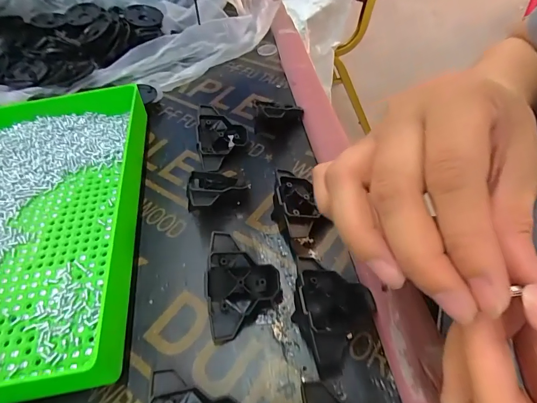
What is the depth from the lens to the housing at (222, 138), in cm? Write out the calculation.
Opposite edges: (211, 106), (211, 171)
True size across the view ≈ 5.6 cm
Size in pixels = 171 − 106 = 65 px
Focal length ≈ 340 px
Depth = focal length × true size ÷ size in pixels = 340 × 5.6 ÷ 65 = 29.3 cm
